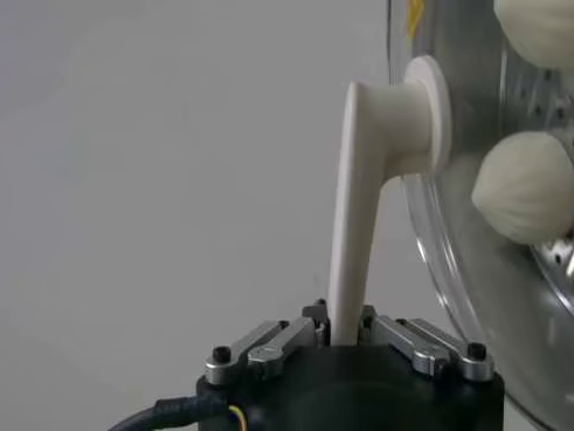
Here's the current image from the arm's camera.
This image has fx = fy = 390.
Q1. Need depth of the spot at column 11, row 325 from the camera.
[A] 48.4 centimeters
[B] 102.4 centimeters
A1. [A] 48.4 centimeters

Q2. Give me the range from the camera to the spot at column 19, row 387.
[A] 26.1 centimeters
[B] 48.0 centimeters
A2. [B] 48.0 centimeters

Q3. camera to the spot at column 137, row 79 distance pls
[A] 32.8 centimeters
[B] 49.2 centimeters
A3. [B] 49.2 centimeters

Q4. How far does the spot at column 18, row 223 lie from the point of view of this shot?
[A] 49.1 centimeters
[B] 29.1 centimeters
[C] 17.2 centimeters
[D] 82.8 centimeters
A4. [A] 49.1 centimeters

Q5. Checking: how far is the spot at column 45, row 246 from my camera right now?
[A] 48.7 centimeters
[B] 26.7 centimeters
A5. [A] 48.7 centimeters

Q6. Where along the depth axis is the spot at column 304, row 154, counting from the camera?
[A] 17.9 centimeters
[B] 77.0 centimeters
[C] 47.4 centimeters
[D] 29.1 centimeters
A6. [C] 47.4 centimeters

Q7. I want to know how far the spot at column 222, row 98 is from the camera.
[A] 101.4 centimeters
[B] 212.4 centimeters
[C] 48.4 centimeters
[D] 23.1 centimeters
A7. [C] 48.4 centimeters

